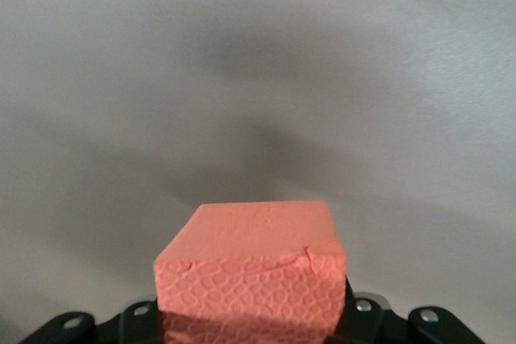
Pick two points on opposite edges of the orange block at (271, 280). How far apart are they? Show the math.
Real size ≈ 5.8 cm
Opposite edges: (156, 280), (345, 280)
Size in the image = 345 − 156 = 189 px
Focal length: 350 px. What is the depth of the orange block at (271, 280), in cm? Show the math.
Depth = focal length × real size ÷ size in the image = 350 × 5.8 ÷ 189 = 10.7 cm
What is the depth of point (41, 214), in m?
0.31
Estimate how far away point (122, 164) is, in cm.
28.3
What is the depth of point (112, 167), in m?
0.29
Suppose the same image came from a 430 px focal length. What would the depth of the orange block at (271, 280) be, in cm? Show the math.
Depth = focal length × real size ÷ size in the image = 430 × 5.8 ÷ 189 = 13.2 cm
